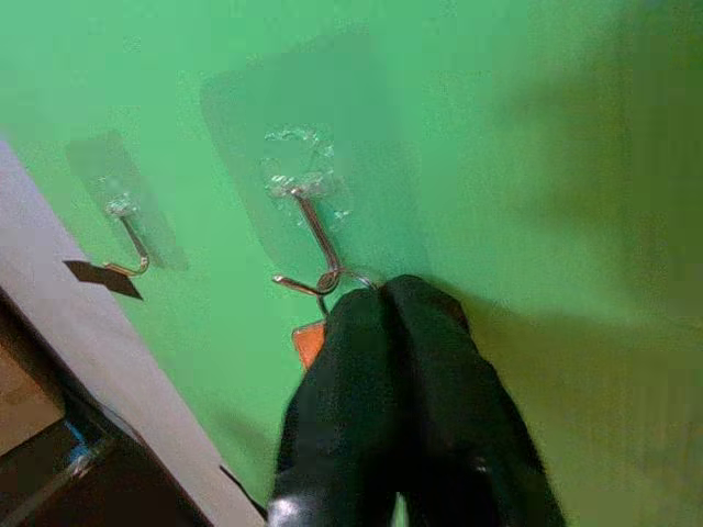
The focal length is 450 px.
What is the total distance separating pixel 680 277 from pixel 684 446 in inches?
1.51

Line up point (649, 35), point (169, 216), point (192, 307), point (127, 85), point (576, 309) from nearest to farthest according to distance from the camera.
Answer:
point (649, 35) < point (576, 309) < point (127, 85) < point (169, 216) < point (192, 307)

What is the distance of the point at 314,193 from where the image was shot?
10.2 centimetres

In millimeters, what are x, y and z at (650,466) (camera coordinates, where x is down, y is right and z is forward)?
(42, 61, 90)

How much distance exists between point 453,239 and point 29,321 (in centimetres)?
70.1

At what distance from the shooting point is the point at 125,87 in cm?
12.5

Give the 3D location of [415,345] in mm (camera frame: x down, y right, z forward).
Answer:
(15, 11, 79)

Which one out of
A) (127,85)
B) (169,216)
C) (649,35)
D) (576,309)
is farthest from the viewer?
(169,216)

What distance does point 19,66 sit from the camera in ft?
0.53

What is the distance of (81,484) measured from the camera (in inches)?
21.44

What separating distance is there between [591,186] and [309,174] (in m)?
0.06

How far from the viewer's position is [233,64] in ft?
0.31

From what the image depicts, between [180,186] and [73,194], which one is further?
[73,194]

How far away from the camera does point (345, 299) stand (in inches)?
3.93

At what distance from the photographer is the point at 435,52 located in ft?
0.22

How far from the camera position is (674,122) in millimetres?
57

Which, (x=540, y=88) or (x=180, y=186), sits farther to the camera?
(x=180, y=186)

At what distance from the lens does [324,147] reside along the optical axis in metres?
0.09

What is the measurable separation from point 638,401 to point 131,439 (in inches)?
25.33

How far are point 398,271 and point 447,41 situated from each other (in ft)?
0.16

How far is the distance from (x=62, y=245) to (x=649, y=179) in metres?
0.30

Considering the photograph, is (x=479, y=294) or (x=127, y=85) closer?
(x=479, y=294)

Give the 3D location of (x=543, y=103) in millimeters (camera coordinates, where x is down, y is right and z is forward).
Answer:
(-22, 27, 63)
